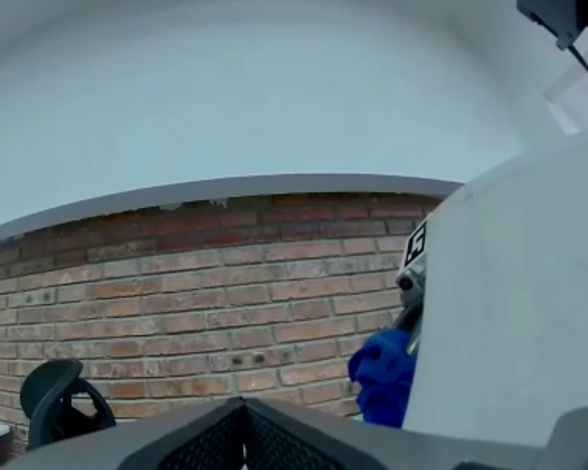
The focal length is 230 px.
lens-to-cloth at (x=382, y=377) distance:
6.9in
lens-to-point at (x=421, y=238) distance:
11.8in
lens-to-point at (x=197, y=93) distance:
27.6in
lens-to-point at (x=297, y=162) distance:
26.2in
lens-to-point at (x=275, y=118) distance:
28.1in
